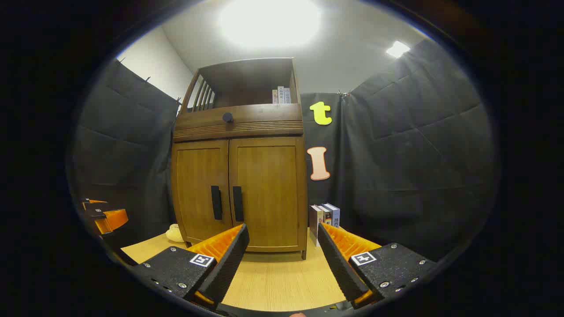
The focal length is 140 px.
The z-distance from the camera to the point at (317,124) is 124.5cm.
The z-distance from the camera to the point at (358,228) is 80.4cm.
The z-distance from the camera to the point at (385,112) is 67.8cm.
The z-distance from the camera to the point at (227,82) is 76.5cm.
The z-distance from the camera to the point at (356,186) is 90.5cm.
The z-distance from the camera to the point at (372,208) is 71.9cm.
